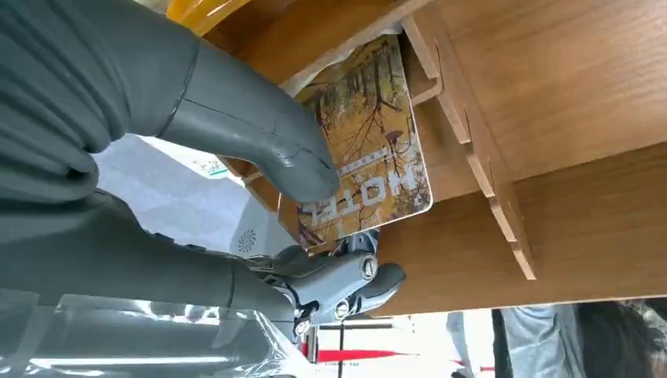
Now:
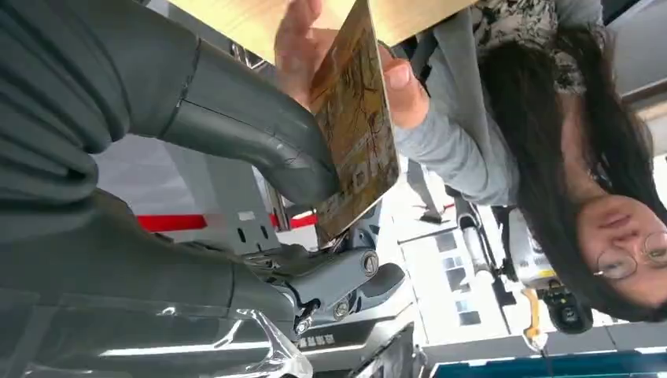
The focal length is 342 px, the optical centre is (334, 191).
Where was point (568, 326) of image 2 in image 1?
out of view
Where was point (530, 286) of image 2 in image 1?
out of view
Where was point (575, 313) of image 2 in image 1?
out of view
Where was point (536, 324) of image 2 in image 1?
out of view
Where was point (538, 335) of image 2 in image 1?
out of view
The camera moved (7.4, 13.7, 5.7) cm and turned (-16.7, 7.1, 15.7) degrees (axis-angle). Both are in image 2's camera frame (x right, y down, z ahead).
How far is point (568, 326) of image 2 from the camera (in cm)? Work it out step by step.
Same point in image 1: out of view, so can't triangulate
Depth by eye ~ 160.2 cm
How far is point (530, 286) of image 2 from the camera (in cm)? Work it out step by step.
Same point in image 1: out of view, so can't triangulate
Depth by eye ~ 155.9 cm
